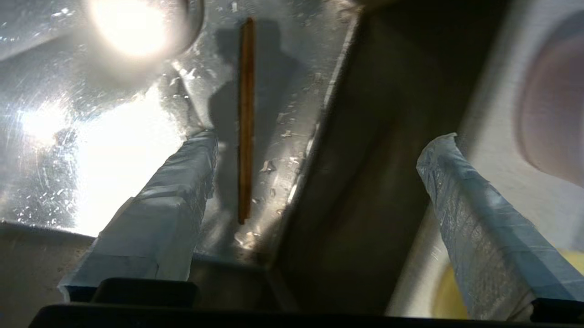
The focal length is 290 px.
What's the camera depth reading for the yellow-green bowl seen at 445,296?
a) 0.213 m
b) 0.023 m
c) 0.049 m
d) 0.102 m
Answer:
a)
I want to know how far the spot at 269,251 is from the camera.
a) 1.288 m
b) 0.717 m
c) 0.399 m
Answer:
c)
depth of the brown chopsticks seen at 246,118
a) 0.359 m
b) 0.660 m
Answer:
a)
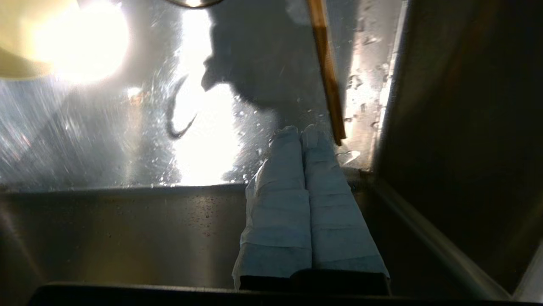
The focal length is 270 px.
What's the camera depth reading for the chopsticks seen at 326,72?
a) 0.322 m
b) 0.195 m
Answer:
a)
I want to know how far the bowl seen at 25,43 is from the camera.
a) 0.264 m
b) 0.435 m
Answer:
a)
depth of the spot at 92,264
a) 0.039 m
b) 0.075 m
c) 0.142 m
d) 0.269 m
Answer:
d)
